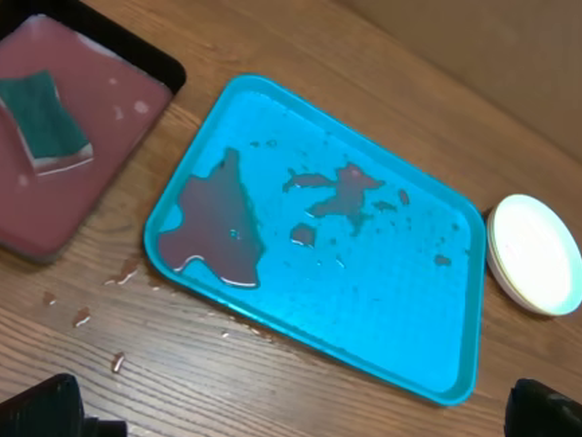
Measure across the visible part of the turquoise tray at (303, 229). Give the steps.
Actual size ≈ 41.3 cm
Opposite edges: (182, 158), (478, 326)
Size in the image = √((478 − 182)² + (326 − 158)²) = 340 px
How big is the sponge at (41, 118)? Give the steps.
Actual size ≈ 9.3 cm
Opposite edges: (20, 78), (67, 166)
Size in the image = √((67 − 20)² + (166 − 78)²) = 100 px
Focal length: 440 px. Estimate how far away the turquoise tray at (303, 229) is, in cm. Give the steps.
Distance from the camera = focal length × actual size ÷ size in the image = 440 × 41.3 ÷ 340 = 53.4 cm
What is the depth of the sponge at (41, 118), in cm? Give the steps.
Distance from the camera = focal length × actual size ÷ size in the image = 440 × 9.3 ÷ 100 = 40.9 cm
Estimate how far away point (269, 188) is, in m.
0.512
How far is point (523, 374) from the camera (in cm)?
57.1
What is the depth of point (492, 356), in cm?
55.9
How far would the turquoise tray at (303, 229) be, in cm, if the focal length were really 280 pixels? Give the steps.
Distance from the camera = focal length × actual size ÷ size in the image = 280 × 41.3 ÷ 340 = 34.0 cm
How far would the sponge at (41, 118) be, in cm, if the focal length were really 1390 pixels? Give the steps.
Distance from the camera = focal length × actual size ÷ size in the image = 1390 × 9.3 ÷ 100 = 129.3 cm
